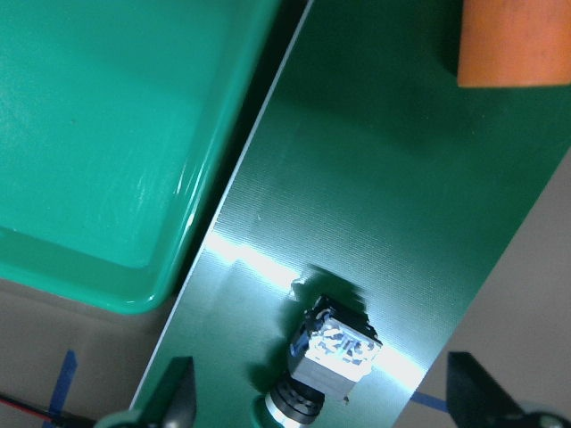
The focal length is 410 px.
What's the distance to the orange cylinder from the camera position?

0.147 metres

how far to strafe and how far to raise or lower to aim at the orange cylinder

Right 0.070 metres, then up 0.120 metres

